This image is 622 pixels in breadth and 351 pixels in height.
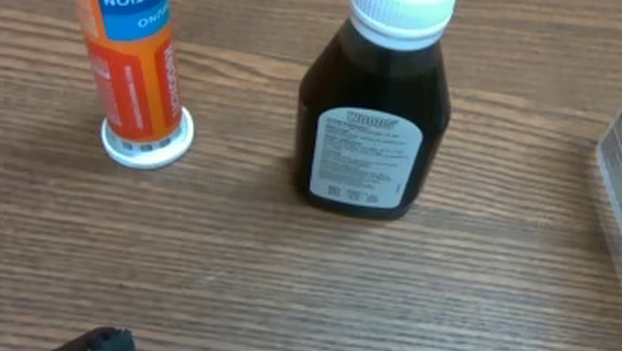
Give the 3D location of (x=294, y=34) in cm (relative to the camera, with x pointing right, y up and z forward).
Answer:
(-0.7, 6.9, 30.0)

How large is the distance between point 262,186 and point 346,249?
0.043 m

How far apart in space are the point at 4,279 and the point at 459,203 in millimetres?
167

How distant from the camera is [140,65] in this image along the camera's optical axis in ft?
0.676

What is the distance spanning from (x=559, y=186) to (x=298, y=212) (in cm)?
11.8

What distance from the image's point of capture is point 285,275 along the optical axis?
0.747ft

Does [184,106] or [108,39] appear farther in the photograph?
[184,106]

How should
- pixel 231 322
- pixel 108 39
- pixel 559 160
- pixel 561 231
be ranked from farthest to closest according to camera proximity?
pixel 559 160, pixel 561 231, pixel 231 322, pixel 108 39

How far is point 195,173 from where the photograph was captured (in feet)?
0.823

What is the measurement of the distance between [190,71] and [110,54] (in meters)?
0.079

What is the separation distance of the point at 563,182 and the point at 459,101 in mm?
63

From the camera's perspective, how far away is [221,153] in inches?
10.11

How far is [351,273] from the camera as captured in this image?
0.753 feet

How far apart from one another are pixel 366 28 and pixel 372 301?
0.104 meters

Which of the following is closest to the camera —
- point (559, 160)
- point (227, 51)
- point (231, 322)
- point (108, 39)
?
point (108, 39)

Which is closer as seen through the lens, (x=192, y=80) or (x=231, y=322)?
(x=231, y=322)

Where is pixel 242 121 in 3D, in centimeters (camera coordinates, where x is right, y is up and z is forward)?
(-2.8, 2.3, 26.7)

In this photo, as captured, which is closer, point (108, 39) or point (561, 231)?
point (108, 39)

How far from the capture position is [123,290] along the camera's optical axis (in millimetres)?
221

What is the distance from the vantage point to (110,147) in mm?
248

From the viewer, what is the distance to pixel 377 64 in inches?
6.94

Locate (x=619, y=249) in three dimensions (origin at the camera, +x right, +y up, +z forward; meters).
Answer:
(0.132, -0.033, 0.242)

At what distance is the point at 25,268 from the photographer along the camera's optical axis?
22.4cm
